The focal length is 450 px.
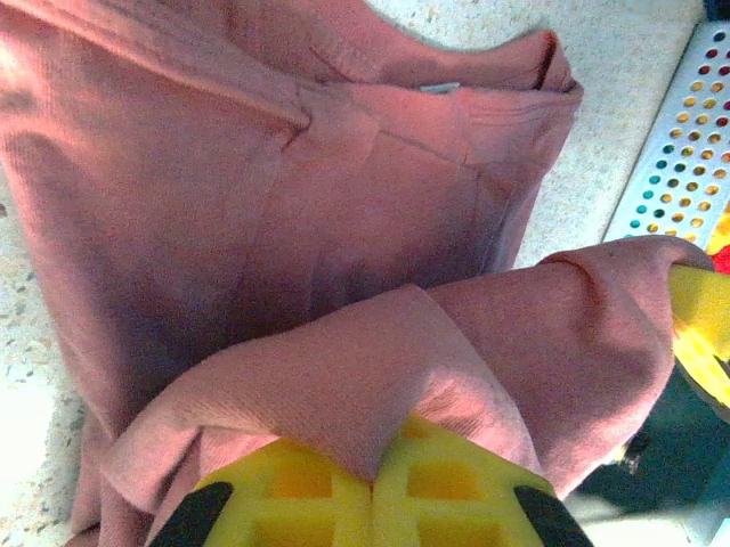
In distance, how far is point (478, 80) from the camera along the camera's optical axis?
212 mm

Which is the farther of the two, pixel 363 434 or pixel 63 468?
pixel 63 468

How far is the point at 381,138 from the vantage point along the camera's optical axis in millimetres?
181

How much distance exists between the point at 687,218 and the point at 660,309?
0.278 m

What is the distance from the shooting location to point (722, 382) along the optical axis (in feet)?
0.585

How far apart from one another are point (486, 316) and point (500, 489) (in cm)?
10.9

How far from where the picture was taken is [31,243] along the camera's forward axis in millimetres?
112

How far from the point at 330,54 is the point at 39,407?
0.147 metres

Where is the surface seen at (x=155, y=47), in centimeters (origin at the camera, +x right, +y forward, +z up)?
(-5.5, 11.5, 5.9)

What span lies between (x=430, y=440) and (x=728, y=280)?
0.166 metres

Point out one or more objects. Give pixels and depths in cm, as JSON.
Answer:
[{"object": "pink t-shirt", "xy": [286, 228], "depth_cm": 16.3}, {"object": "basket", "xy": [672, 147], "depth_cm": 40.6}]

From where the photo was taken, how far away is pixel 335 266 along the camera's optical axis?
18.6cm

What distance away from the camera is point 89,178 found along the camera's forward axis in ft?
0.380

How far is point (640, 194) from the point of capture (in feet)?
1.373

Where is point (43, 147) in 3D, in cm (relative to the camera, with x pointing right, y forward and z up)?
(-7.9, 10.8, 3.1)

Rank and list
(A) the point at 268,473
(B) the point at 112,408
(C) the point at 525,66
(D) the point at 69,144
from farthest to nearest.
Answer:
1. (C) the point at 525,66
2. (B) the point at 112,408
3. (D) the point at 69,144
4. (A) the point at 268,473

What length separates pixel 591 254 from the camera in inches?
7.00

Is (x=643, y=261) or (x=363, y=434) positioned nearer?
(x=363, y=434)
